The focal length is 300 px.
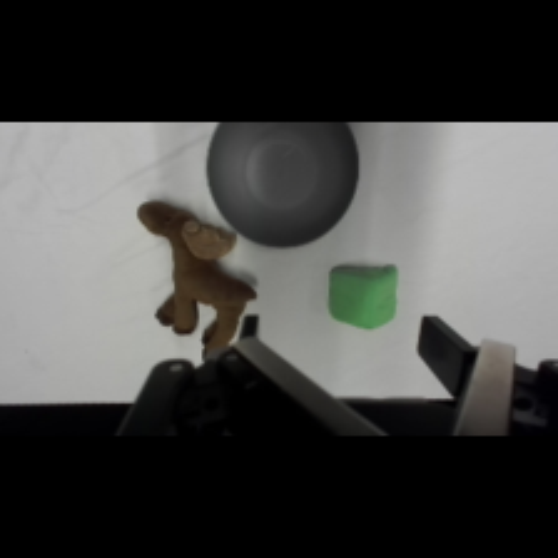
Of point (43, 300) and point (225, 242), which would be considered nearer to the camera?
point (225, 242)

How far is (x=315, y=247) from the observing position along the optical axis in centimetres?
43.5

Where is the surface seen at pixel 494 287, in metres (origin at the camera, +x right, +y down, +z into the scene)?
(0.328, 0.008, 0.460)

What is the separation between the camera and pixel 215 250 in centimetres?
37.7

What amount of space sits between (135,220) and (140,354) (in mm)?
216

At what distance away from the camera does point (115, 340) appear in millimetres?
476

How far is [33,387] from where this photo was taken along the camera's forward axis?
0.50 m

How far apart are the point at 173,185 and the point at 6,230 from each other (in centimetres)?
24.6

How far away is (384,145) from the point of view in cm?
39.4

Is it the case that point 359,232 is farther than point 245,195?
Yes

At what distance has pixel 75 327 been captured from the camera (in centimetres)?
46.9

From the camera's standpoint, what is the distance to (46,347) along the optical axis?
47.9 centimetres

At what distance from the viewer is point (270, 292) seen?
456 mm

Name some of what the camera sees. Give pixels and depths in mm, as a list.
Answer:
- plush toy (193, 277): 392 mm
- green triangle (362, 295): 421 mm
- bowl (282, 180): 391 mm

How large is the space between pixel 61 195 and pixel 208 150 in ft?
0.69

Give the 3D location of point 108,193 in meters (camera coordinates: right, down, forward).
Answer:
(-0.232, -0.122, 0.407)

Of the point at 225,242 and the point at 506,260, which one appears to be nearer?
the point at 225,242

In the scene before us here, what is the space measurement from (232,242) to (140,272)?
0.485ft
